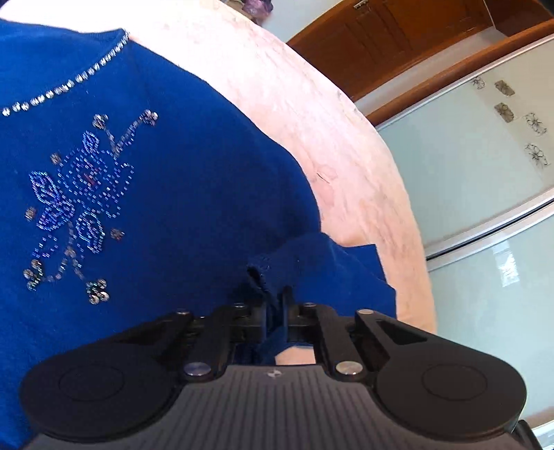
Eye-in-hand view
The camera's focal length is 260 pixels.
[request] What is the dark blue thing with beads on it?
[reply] It is a piece of clothing, such as a top, with beaded decoration.
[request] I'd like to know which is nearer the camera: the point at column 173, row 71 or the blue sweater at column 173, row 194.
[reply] the blue sweater at column 173, row 194
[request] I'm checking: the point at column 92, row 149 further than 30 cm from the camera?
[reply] no
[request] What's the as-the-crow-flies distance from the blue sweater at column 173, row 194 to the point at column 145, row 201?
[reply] around 2 cm
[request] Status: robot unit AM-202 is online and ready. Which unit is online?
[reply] Unit AM-202.
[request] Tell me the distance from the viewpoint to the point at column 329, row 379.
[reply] around 6 cm
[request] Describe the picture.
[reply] A dark blue beaded garment lies spread on a pale pink surface, with a black gripper at the bottom, brown wood at the top and a pale glossy panel on the right.
